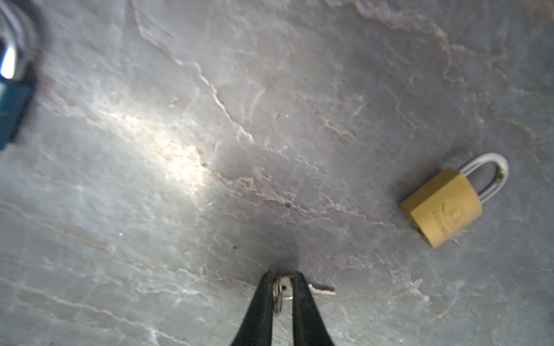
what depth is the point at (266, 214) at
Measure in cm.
around 8.8 centimeters
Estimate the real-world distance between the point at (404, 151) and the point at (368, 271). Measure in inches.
around 2.3 inches
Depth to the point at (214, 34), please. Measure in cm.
around 6.5 centimeters
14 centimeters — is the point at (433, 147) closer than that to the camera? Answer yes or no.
yes
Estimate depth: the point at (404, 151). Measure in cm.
around 8.2 centimeters
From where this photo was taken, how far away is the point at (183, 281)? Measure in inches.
around 3.8 inches
